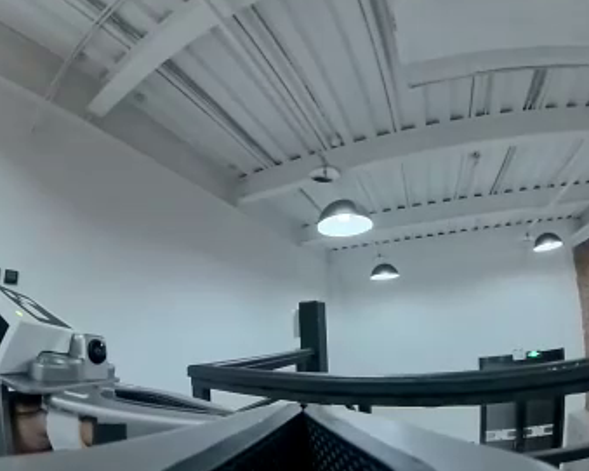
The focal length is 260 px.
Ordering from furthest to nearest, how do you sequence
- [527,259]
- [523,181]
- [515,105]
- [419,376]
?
[527,259]
[523,181]
[515,105]
[419,376]

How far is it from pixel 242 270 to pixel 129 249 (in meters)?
1.508

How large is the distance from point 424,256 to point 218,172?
14.872ft

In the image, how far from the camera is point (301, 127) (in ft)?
8.665

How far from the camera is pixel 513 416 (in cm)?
366.5

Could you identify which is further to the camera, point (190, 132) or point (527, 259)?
point (527, 259)

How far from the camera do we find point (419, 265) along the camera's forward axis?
210.71 inches

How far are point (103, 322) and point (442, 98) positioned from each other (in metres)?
3.422

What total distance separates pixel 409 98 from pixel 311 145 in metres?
1.123

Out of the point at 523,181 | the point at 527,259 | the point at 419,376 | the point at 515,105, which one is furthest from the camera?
the point at 527,259

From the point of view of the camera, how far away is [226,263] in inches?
121.77

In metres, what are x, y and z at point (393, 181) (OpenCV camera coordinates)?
(1.369, -0.776, 3.536)

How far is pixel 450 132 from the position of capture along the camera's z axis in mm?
2322

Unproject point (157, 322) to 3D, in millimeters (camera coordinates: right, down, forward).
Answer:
(-1240, 746, 2128)

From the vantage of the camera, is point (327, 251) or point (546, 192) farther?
point (327, 251)

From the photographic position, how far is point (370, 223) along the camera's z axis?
7.525 ft

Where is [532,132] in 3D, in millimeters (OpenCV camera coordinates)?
(2244, -1074, 1942)

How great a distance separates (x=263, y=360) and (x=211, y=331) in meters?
1.686

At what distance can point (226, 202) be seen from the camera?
10.595 feet

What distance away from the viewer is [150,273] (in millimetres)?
2177

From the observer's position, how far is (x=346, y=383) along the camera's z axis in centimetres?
60.7

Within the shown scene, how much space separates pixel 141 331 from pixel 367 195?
341.5 cm

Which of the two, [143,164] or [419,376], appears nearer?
[419,376]
